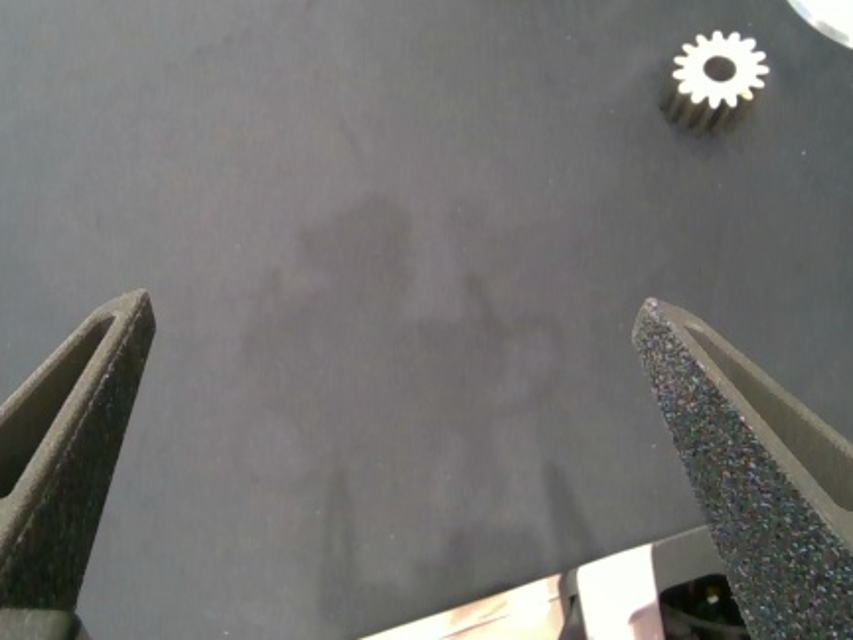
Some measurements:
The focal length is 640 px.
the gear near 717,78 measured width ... 4 cm
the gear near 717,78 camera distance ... 31 cm
